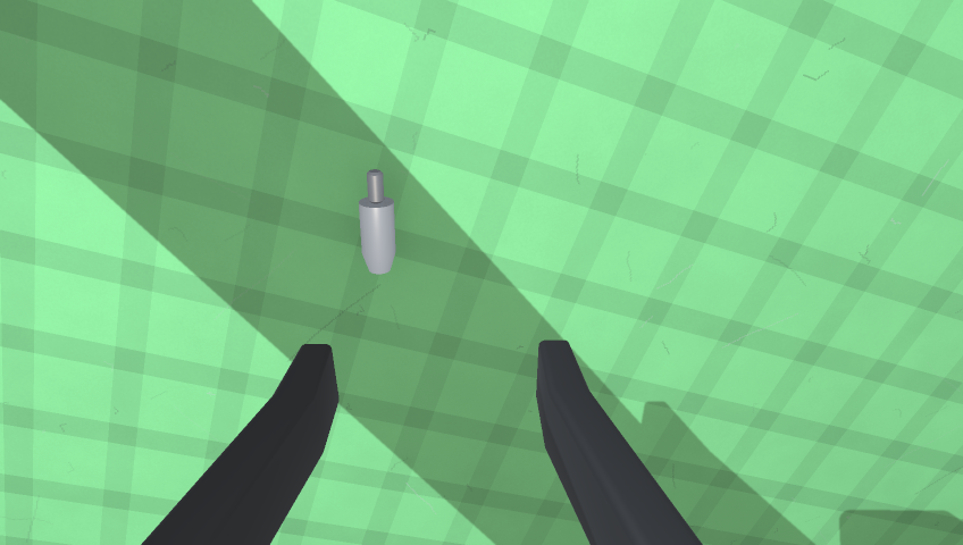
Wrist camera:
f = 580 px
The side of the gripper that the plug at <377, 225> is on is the left.
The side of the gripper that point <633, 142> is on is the right.
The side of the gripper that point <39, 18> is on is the left.
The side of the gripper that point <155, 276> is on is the left.
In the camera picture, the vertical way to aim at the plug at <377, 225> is up.
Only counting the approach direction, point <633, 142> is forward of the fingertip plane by 62 millimetres.
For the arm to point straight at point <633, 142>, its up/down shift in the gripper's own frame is 53 millimetres up.
